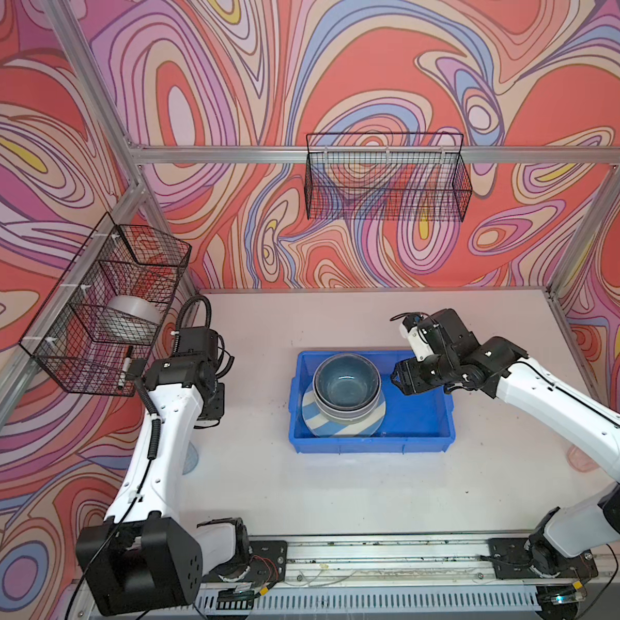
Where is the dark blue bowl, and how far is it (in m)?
(347, 388), 0.889 m
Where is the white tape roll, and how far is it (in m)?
(123, 318), 0.710 m
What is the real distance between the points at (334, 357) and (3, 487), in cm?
60.7
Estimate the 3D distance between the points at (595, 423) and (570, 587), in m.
0.474
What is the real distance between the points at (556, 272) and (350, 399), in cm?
84.4
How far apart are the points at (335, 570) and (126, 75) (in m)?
1.106
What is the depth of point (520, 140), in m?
0.934
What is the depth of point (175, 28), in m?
0.754
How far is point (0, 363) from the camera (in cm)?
59.8
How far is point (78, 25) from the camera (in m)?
0.732
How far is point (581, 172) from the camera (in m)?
0.997
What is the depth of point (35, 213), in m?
0.647
